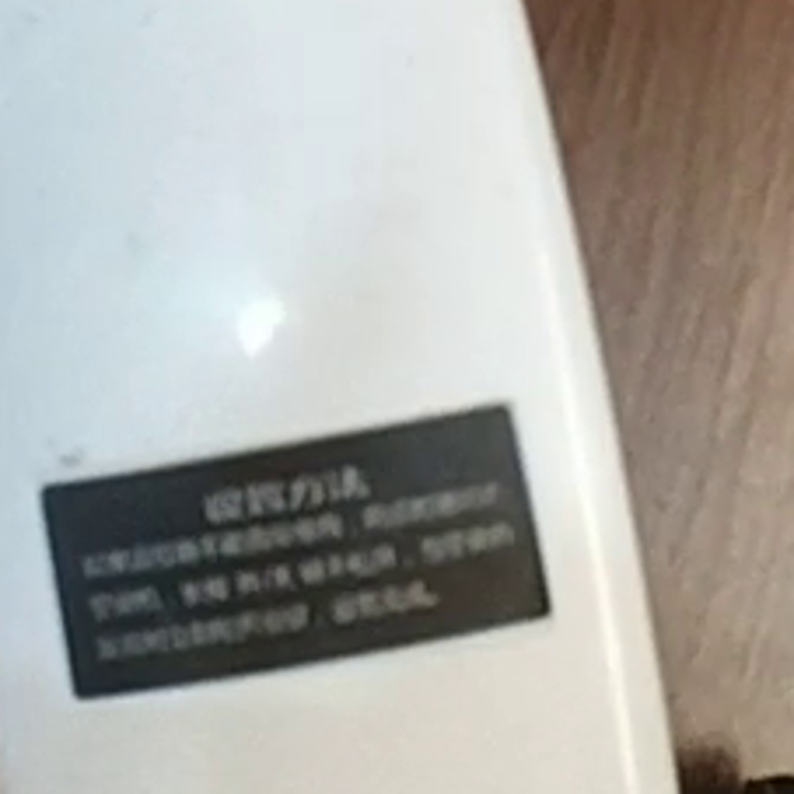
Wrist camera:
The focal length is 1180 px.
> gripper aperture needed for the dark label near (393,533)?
1.6 cm
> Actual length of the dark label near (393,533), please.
3.6 cm
